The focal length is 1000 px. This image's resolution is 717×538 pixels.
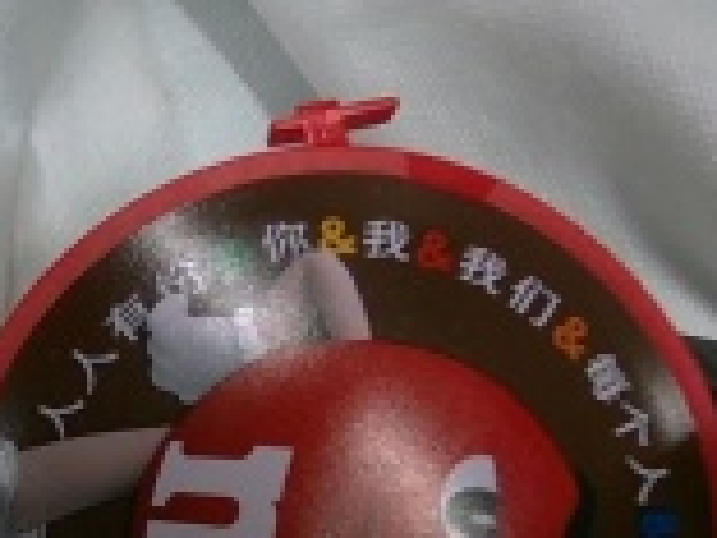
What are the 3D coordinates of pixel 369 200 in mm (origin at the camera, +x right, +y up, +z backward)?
(1, 5, -81)

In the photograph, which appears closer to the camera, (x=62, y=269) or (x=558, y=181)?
(x=62, y=269)

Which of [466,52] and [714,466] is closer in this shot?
[714,466]

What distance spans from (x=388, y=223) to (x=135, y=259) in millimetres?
20

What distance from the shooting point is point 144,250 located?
77 mm

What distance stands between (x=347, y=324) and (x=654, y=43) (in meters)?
0.056

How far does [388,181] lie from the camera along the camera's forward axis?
0.081 meters

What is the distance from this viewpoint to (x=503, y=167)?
0.130m

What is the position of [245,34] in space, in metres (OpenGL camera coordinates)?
(-0.017, 0.035, -0.152)

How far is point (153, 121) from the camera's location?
0.148m

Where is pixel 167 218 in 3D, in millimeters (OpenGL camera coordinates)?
(-15, 4, -77)

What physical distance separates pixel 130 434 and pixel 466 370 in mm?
26

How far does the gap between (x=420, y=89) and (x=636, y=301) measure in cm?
5.7

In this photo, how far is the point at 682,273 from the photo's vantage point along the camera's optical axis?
126mm

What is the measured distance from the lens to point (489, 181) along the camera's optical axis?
80 mm

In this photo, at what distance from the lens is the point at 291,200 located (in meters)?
0.080

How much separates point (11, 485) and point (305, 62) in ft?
0.259

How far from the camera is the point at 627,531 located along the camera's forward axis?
0.263 ft

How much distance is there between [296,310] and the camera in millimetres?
77

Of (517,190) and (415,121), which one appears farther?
(415,121)

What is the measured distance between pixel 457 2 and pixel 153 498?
7.4cm
